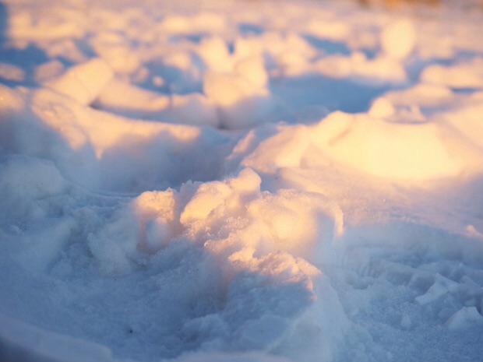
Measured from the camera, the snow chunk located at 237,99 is 92.3 cm away.
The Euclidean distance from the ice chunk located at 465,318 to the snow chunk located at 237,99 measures 47.1 cm.
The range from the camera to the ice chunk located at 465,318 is 61.0 cm.
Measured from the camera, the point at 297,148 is 74.4 cm away.
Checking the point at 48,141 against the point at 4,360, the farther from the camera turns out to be the point at 48,141.
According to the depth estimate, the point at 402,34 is 126.6 cm from the camera.
